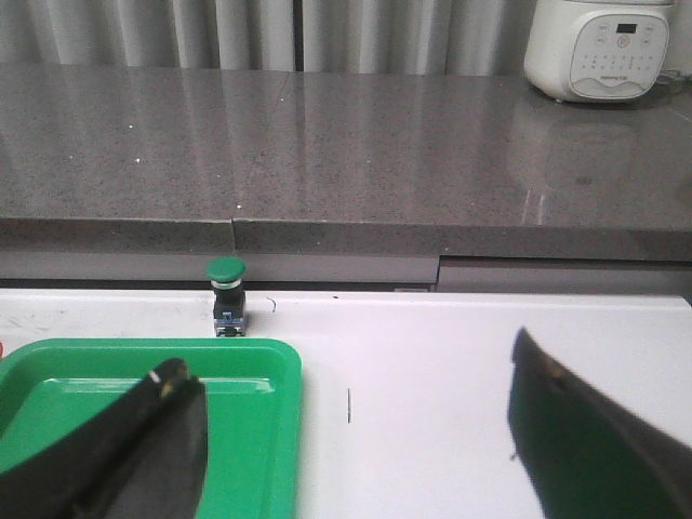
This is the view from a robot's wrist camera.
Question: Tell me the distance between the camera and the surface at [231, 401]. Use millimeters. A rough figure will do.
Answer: 474 mm.

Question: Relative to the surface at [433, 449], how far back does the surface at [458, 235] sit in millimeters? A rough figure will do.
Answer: 138 mm.

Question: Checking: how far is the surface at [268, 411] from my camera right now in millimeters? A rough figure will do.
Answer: 466 mm.

